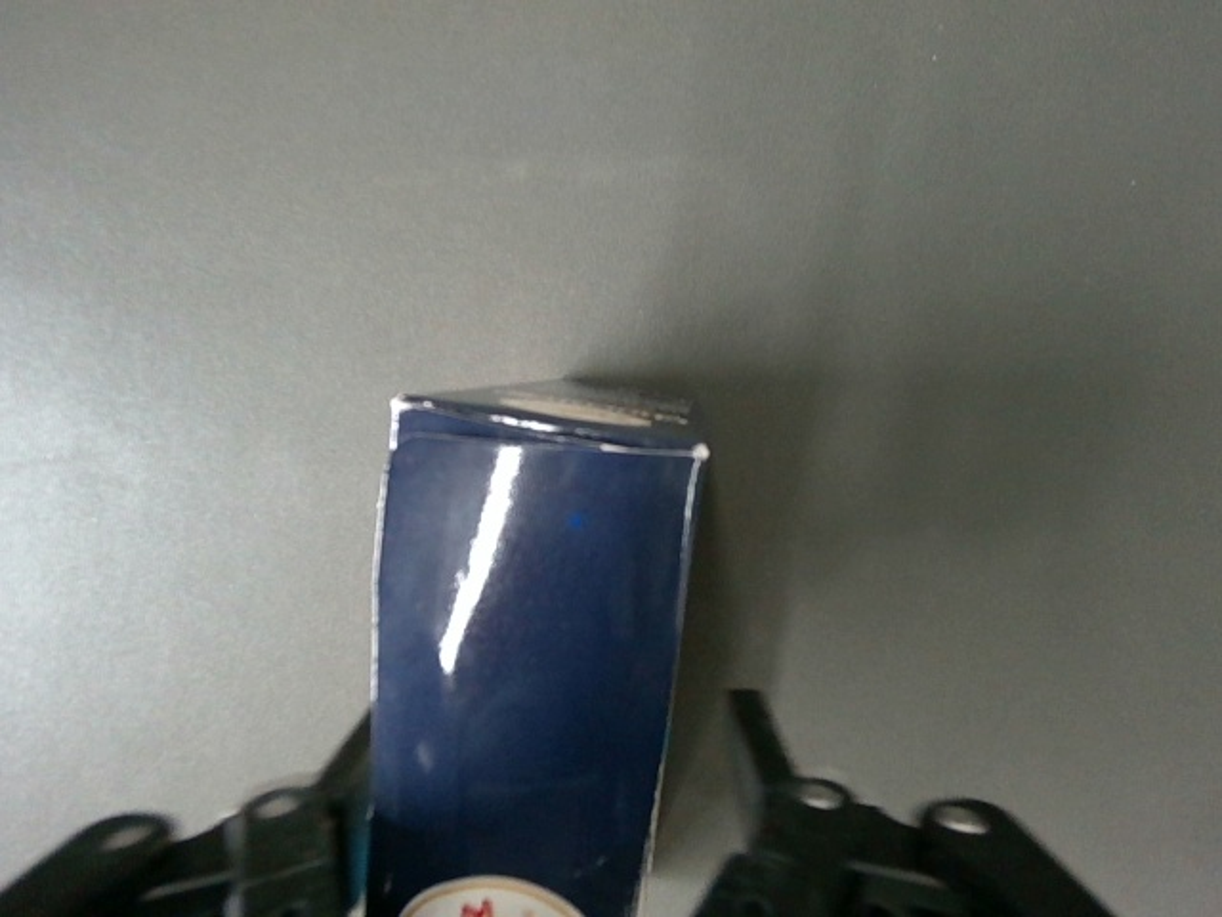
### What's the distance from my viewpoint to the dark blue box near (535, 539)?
roughly 3.5 in

